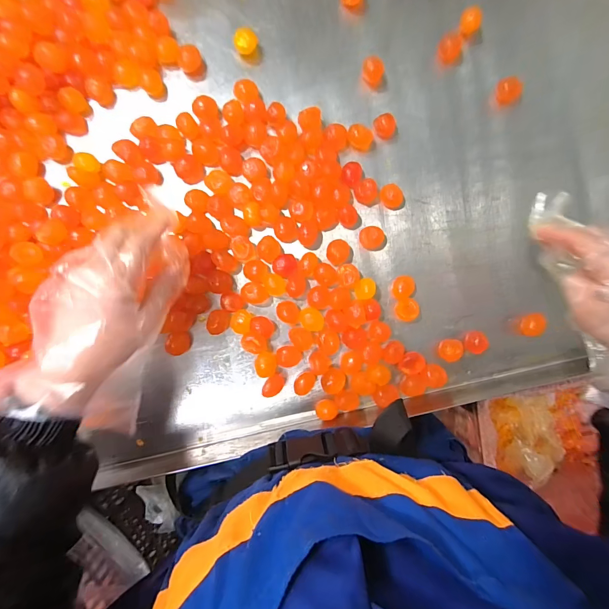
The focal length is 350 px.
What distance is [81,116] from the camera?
36.6 cm

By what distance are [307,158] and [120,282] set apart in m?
0.225

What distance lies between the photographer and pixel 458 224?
1.274ft

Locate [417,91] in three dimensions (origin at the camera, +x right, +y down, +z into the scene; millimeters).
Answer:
(127, -240, 390)

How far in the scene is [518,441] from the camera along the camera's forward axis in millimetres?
693

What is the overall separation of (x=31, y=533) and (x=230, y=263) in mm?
258

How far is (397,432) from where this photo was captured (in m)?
0.256

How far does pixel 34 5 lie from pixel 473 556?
1.900 feet

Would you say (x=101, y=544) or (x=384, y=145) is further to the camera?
(x=101, y=544)

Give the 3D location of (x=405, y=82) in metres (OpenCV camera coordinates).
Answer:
(0.114, -0.249, 0.389)

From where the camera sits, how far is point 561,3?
0.399 m

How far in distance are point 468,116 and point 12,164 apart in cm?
48.7

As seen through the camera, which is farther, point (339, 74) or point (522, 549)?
point (339, 74)

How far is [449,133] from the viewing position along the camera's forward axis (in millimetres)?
393

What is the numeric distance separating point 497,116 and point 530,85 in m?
0.051

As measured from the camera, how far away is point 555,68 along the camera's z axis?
0.399m

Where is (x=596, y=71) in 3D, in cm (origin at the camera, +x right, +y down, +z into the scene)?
(33.5, -26.8, 39.7)

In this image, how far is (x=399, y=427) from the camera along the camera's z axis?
0.258m

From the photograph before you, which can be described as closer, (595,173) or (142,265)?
(142,265)

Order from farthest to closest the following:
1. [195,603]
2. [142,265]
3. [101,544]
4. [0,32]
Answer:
1. [101,544]
2. [0,32]
3. [142,265]
4. [195,603]

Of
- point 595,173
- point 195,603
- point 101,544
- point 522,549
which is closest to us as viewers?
point 195,603

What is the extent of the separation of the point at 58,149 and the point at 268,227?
0.227 m

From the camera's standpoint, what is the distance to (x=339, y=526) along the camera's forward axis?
6.93 inches
